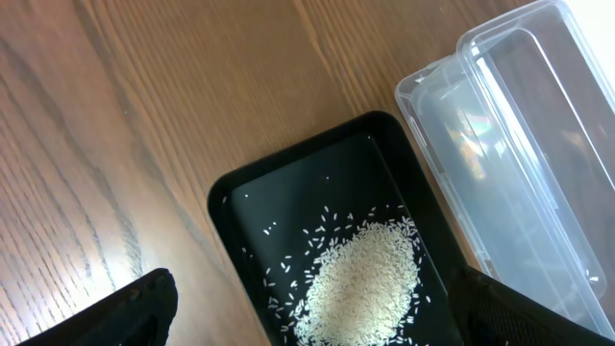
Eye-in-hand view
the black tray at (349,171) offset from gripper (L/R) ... right: 39mm
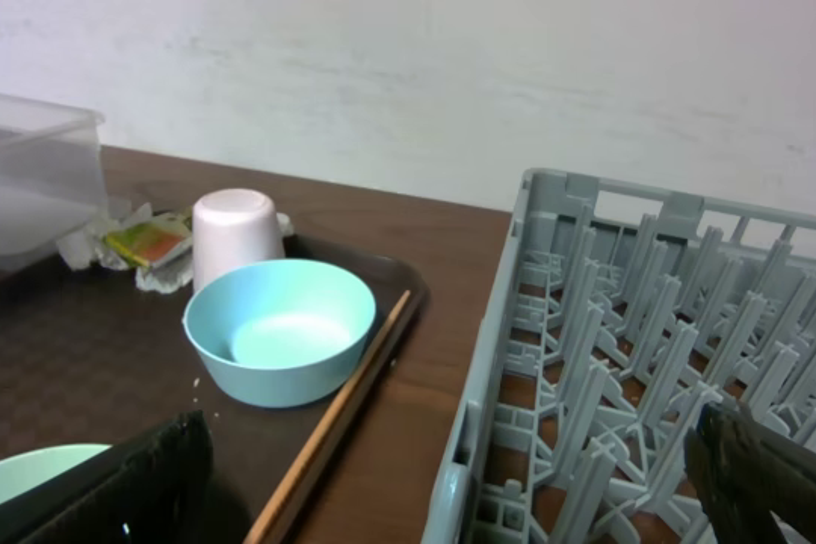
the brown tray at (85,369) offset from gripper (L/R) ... left: 231mm
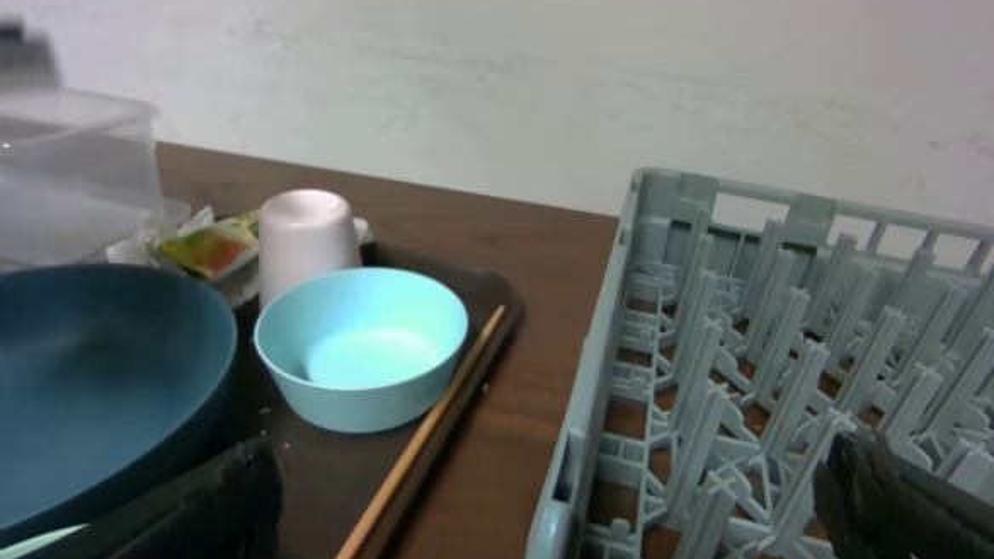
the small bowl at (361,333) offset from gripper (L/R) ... left: 122mm
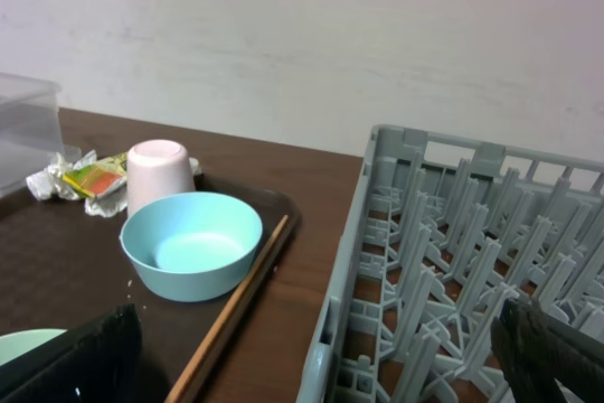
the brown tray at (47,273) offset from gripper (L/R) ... left: 231mm
